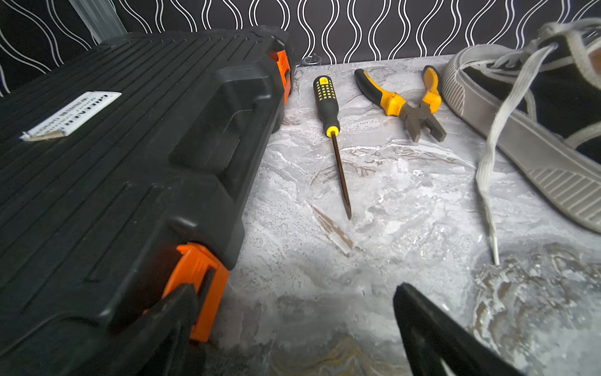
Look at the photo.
TCP-closest the screwdriver at [326, 101] or the shoe at [529, 93]: The screwdriver
